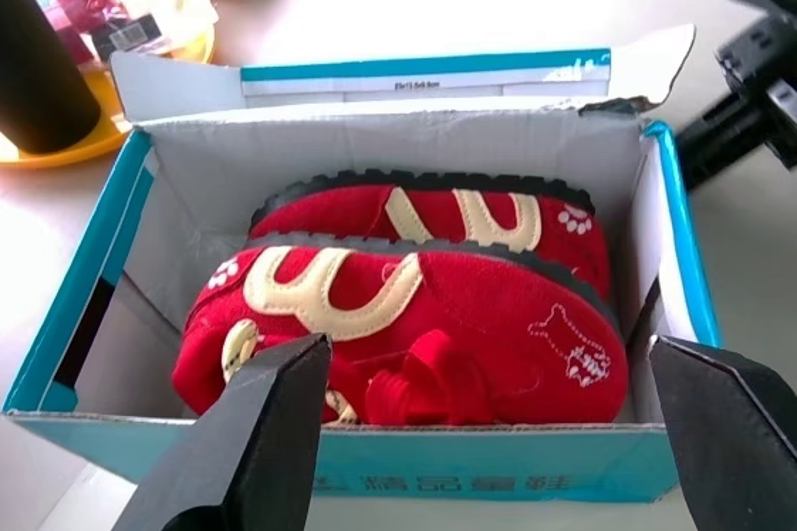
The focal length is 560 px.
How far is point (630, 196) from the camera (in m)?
0.240
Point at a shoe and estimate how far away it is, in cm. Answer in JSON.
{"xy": [468, 332], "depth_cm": 17.9}
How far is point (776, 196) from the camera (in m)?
0.301
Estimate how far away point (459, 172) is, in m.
0.234
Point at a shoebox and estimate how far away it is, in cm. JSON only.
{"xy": [222, 137], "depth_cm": 23.1}
